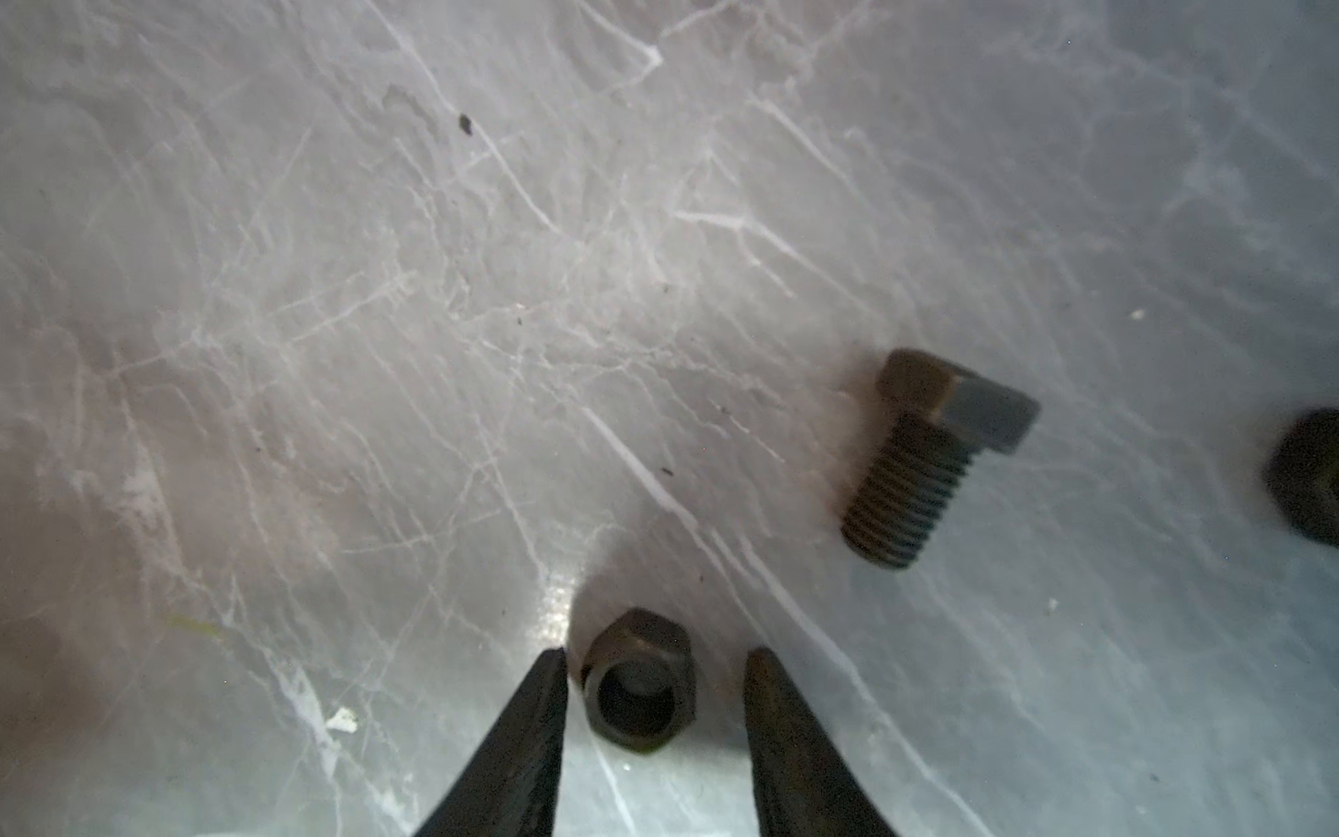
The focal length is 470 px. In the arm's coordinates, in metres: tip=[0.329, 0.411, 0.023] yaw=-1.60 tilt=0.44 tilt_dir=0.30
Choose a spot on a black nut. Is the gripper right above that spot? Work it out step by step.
Black nut: pixel (639, 687)
Going straight down, the gripper lands at: (650, 675)
Gap right in the image ≈ -0.002 m
Gap up in the image ≈ -0.003 m
Image right, in the arm's axes = (cos(yaw), sin(yaw)) = (cos(-1.60), sin(-1.60)) = (-0.029, -1.000)
Image up, in the arm's axes = (-sin(yaw), cos(yaw)) = (1.000, -0.029)
Move = gap right × image right + gap up × image up = -0.002 × (-0.029, -1.000) + (-0.003) × (1.000, -0.029) = (-0.003, 0.002) m
New position = tip + move = (0.329, 0.411) + (-0.003, 0.002) = (0.326, 0.413) m
Length of the move = √((-0.003)² + 0.002²) = 0.004 m
Lined up (within 0.02 m)? 0.004 < 0.02, so yes
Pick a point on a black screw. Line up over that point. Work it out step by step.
Black screw: pixel (959, 413)
Going straight down, the gripper lands at: (650, 675)
Gap right in the image ≈ 0.049 m
Gap up in the image ≈ 0.050 m
Image right, in the arm's axes = (cos(yaw), sin(yaw)) = (cos(-1.60), sin(-1.60)) = (-0.029, -1.000)
Image up, in the arm's axes = (-sin(yaw), cos(yaw)) = (1.000, -0.029)
Move = gap right × image right + gap up × image up = 0.049 × (-0.029, -1.000) + 0.050 × (1.000, -0.029) = (0.049, -0.050) m
New position = tip + move = (0.329, 0.411) + (0.049, -0.050) = (0.378, 0.361) m
Length of the move = √(0.049² + (-0.050)²) = 0.070 m
Already lined up (within 0.02 m)? 0.070 ≥ 0.02, so no
